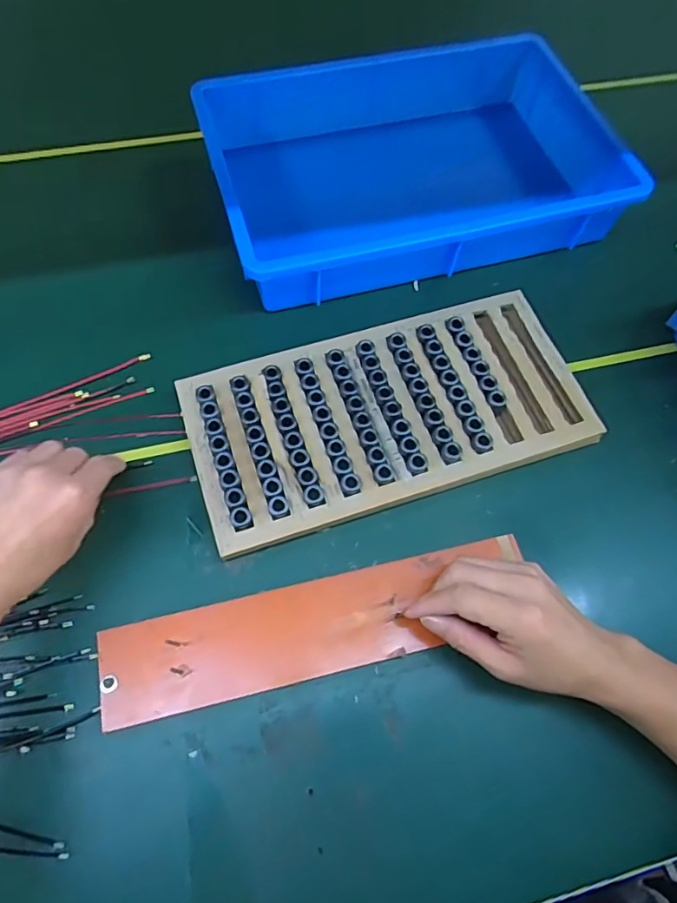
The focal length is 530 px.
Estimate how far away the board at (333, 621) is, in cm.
41.7
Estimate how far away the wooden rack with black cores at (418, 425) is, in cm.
49.5
